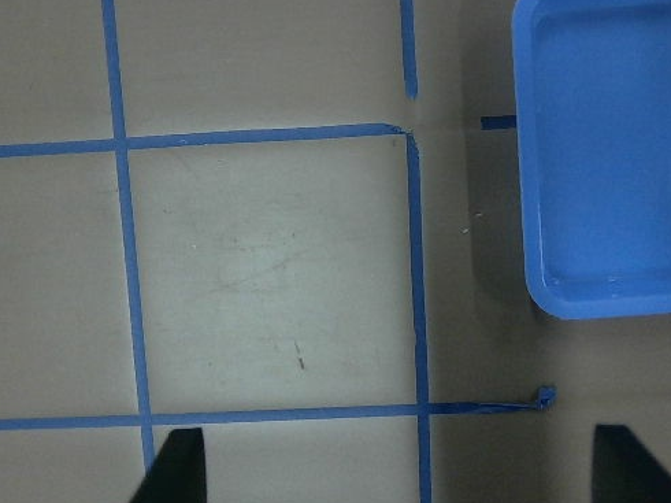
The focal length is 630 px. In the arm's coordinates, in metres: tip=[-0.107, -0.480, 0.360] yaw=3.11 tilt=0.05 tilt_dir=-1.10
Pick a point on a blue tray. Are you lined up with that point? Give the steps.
Blue tray: at (645, 62)
Going straight down, the gripper lands at: (381, 242)
Gap right in the image ≈ 0.212 m
Gap up in the image ≈ 0.143 m
Image right, in the arm's axes = (cos(yaw), sin(yaw)) = (cos(3.11), sin(3.11)) = (-1.000, 0.032)
Image up, in the arm's axes = (-sin(yaw), cos(yaw)) = (-0.032, -1.000)
Move = gap right × image right + gap up × image up = 0.212 × (-1.000, 0.032) + 0.143 × (-0.032, -1.000) = (-0.217, -0.136) m
Target = tip + move = (-0.107, -0.480) + (-0.217, -0.136) = (-0.324, -0.616) m
Length of the move = √((-0.217)² + (-0.136)²) = 0.256 m
Lined up (within 0.02 m)? 0.256 ≥ 0.02, so no
